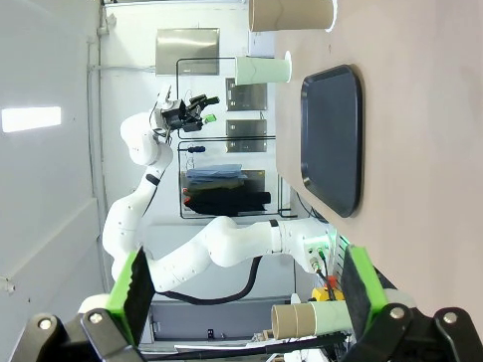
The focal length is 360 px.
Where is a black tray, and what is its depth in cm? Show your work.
Pixel: (331, 91)
Opposite edges: (331, 69), (331, 208)
Apparent span = 208 - 69 = 139 px
Actual span ≈ 26.4 cm
Depth = focal length · actual span / apparent span = 360 · 26.4 / 139 = 68.4 cm
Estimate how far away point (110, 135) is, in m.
4.32
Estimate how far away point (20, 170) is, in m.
2.37
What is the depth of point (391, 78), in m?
0.45
